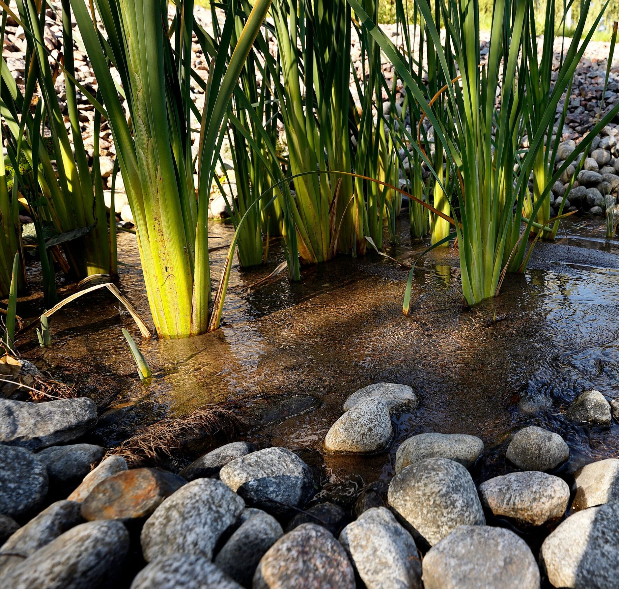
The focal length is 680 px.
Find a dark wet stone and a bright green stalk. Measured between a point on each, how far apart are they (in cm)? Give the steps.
Dark wet stone: pixel (130, 494), depth ≈ 72.0 cm
Bright green stalk: pixel (12, 301), depth ≈ 105.3 cm
Gap in the image plane ≈ 33.4 cm
Depth gap = 105.3 - 72.0 = 33.3 cm
Total distance = sqrt(gap in the image plane^2 + depth gap^2) = sqrt(33.4^2 + 33.3^2) = 47.2 cm
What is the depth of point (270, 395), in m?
0.98
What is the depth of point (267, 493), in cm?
76.8
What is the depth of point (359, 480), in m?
0.81
